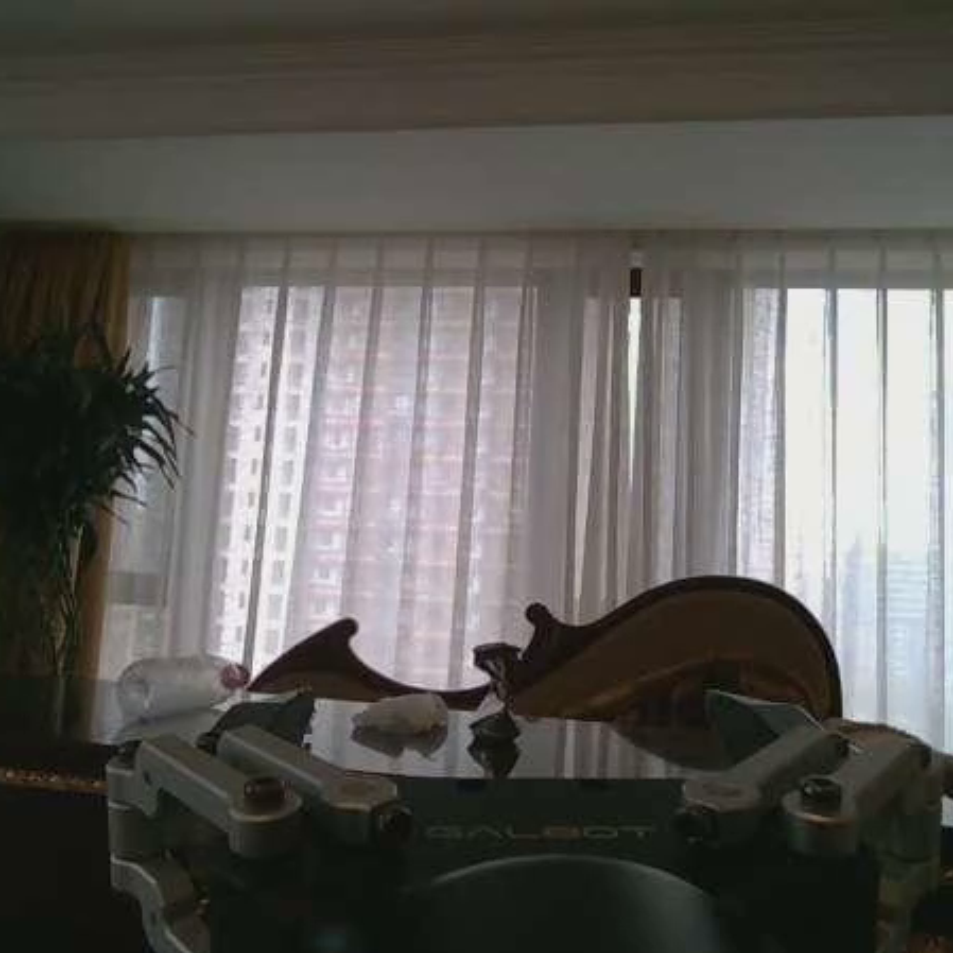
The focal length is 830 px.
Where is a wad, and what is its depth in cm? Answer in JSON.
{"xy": [402, 714], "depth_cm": 88.2}
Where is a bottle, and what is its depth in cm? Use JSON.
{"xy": [175, 682], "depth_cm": 86.6}
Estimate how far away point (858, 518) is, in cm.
277.3
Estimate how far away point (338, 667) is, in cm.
236.4
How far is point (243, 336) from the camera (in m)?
3.168
